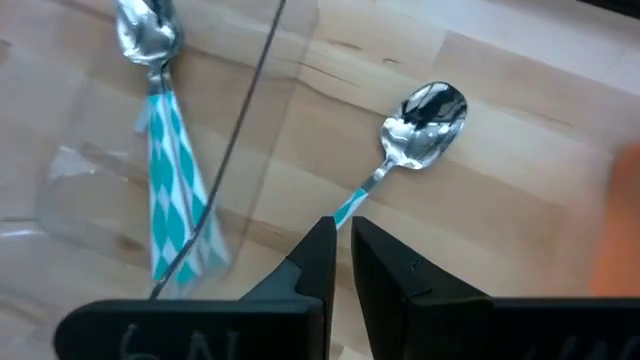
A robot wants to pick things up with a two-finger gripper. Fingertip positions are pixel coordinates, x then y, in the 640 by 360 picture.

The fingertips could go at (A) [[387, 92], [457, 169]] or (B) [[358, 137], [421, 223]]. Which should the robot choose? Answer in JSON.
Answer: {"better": "A", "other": "misses"}

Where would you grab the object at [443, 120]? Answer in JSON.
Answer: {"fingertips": [[382, 101], [455, 164]]}

